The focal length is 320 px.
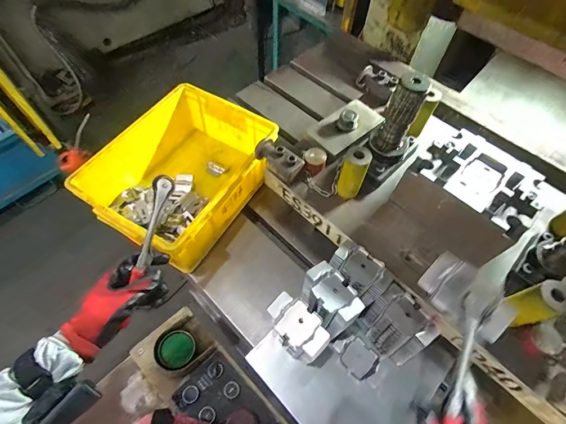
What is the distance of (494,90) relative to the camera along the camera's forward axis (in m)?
1.075

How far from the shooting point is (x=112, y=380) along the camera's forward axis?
1.299 meters

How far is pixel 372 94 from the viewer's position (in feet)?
2.392

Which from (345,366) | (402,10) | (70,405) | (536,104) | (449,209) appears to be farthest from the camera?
(536,104)

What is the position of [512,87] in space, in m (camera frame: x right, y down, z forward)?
(0.760, -0.412, 1.052)

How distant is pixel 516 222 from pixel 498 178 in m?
0.084

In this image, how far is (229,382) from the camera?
2.115ft

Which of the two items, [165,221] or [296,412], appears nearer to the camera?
[296,412]

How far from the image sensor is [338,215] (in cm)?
55.6

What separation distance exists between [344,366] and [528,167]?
17.06 inches

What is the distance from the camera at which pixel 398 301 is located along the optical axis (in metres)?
0.486

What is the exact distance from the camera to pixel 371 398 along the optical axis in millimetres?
507

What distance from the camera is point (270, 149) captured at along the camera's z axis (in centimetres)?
59.1

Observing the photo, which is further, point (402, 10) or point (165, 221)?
point (165, 221)

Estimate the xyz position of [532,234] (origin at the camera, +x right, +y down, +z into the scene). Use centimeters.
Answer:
(42.8, 3.8, 54.6)

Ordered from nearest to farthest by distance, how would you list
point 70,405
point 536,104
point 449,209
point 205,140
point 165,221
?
point 70,405 → point 449,209 → point 165,221 → point 205,140 → point 536,104

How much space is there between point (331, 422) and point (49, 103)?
103.35 inches

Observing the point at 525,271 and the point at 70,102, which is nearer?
the point at 525,271

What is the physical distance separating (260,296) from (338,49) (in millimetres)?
828

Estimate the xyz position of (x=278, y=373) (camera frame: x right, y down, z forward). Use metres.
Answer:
(-0.008, 0.275, 0.543)

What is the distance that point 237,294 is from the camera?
2.018 ft

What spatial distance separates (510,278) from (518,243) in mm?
67

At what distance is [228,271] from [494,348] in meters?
0.458
